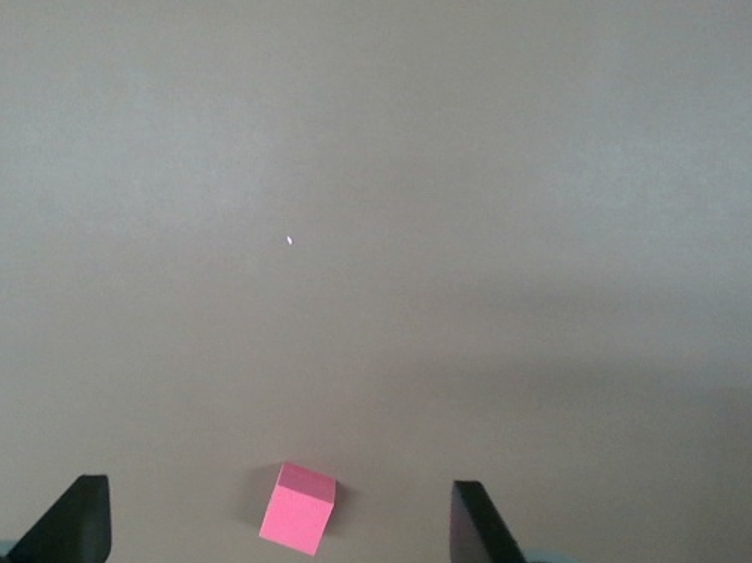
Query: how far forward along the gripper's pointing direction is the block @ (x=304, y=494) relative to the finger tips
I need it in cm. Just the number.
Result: 40.6
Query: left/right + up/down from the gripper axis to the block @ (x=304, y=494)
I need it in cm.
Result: left: 0.4 / down: 18.0
